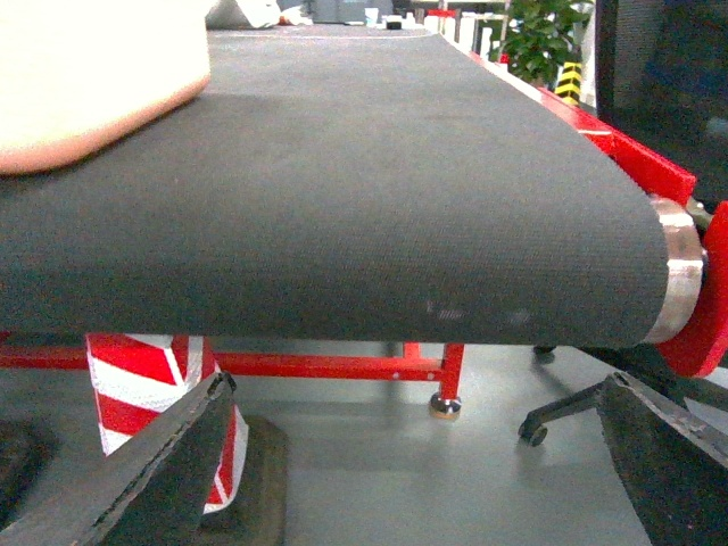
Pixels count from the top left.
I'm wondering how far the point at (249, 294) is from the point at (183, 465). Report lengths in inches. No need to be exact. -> The estimated distance from the point at (249, 294) to the point at (183, 465) is 6 in.
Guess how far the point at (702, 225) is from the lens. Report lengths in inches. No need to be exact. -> From where the picture was taken, the point at (702, 225) is about 10 in away.
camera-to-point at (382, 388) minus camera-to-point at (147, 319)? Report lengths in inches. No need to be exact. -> With the point at (147, 319) set to zero depth, the point at (382, 388) sits at 39 in.
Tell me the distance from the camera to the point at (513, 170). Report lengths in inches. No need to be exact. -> The point at (513, 170) has a depth from the camera of 11 in.
